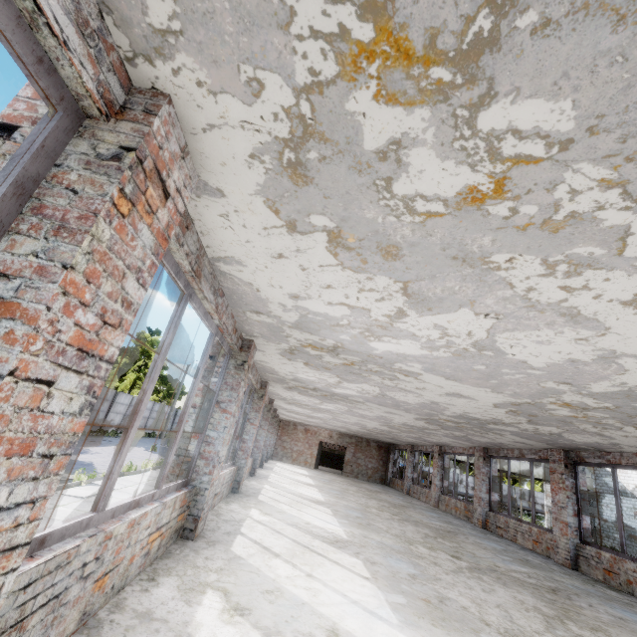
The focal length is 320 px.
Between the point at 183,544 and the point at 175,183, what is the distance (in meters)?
4.88

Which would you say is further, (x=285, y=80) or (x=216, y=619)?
(x=216, y=619)

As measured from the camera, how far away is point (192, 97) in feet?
5.59

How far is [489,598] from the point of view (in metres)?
5.14

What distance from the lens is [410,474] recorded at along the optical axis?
2198cm

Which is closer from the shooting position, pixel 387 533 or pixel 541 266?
pixel 541 266

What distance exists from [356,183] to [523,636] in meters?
5.81

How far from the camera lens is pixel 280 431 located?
27016 mm

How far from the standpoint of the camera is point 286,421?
27344 mm

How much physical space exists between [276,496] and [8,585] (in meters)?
9.62

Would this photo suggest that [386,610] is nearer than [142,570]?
No

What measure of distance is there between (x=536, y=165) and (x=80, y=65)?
2.20 meters

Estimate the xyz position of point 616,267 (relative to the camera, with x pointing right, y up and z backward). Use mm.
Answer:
(2069, 356, -2211)

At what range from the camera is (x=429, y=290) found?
3.00 metres

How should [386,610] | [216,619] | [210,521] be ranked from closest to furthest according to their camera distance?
[216,619] < [386,610] < [210,521]

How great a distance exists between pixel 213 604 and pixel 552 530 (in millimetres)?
11728

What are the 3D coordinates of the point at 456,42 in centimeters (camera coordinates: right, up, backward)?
(54, 109, -126)

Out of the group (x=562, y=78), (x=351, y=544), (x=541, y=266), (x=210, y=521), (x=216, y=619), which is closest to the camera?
(x=562, y=78)

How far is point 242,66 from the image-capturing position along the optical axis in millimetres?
1508

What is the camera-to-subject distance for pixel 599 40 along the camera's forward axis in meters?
1.17

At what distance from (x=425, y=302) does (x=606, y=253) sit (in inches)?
55.7

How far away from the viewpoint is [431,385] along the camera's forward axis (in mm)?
6254

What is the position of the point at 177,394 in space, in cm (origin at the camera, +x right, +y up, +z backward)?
(-1711, -925, -3869)
